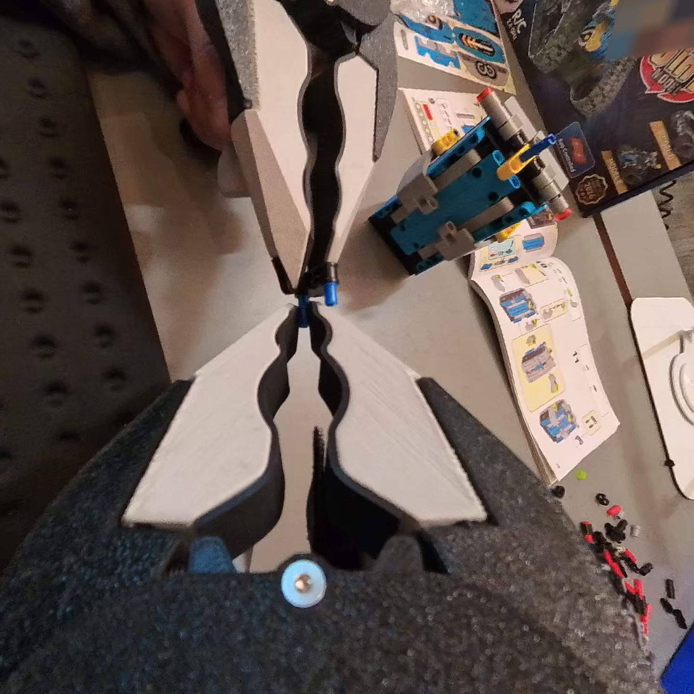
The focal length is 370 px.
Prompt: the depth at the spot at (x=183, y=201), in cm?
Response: about 21.7 cm

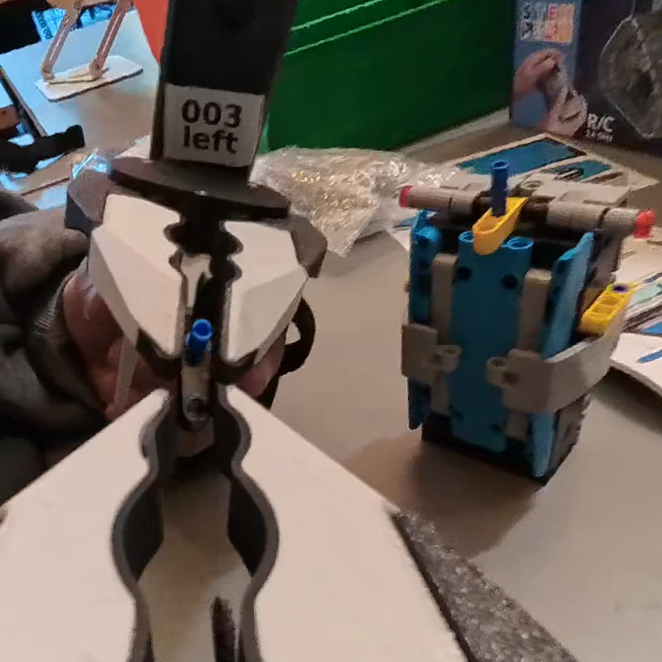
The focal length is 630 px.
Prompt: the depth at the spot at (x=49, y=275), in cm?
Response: about 32.6 cm

